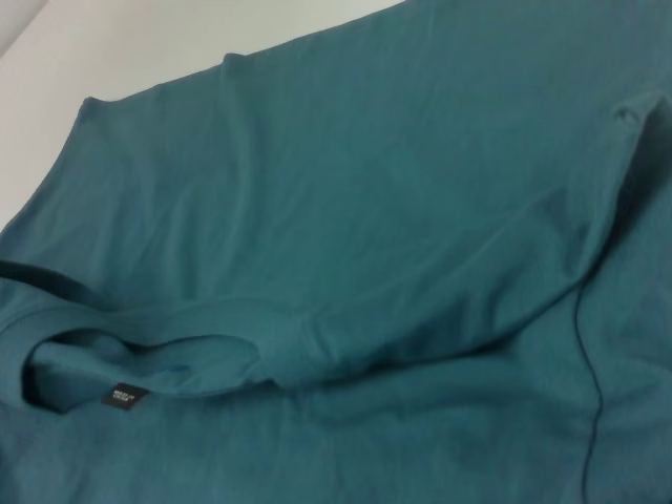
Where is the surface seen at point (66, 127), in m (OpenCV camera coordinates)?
(-0.277, -0.129, 0.648)

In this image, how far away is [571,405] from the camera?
0.23 m

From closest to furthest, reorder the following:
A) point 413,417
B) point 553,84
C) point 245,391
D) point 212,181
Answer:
point 413,417 < point 245,391 < point 553,84 < point 212,181

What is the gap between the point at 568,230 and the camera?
0.28m

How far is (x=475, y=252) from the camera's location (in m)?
0.30

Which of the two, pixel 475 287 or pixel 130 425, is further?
pixel 130 425

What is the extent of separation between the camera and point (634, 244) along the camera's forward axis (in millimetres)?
257

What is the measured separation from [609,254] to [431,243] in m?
0.08

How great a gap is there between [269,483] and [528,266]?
0.468 ft

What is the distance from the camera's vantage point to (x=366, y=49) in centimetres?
46.6

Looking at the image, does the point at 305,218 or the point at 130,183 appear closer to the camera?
the point at 305,218

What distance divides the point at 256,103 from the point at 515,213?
26.0cm

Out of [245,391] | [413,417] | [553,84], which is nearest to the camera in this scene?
[413,417]

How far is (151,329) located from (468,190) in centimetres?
19.7

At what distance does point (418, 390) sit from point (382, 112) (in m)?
0.21

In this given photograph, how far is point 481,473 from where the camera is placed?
0.742 ft

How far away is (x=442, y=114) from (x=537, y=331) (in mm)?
166

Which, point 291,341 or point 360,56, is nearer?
point 291,341

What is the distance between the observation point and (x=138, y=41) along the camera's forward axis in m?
0.71

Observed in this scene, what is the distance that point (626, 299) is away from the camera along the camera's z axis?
0.797 ft

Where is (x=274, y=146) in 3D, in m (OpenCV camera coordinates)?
(-0.046, -0.075, 0.439)

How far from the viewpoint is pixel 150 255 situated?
0.42m

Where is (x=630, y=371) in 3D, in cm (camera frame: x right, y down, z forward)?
(10.1, 4.1, 22.4)
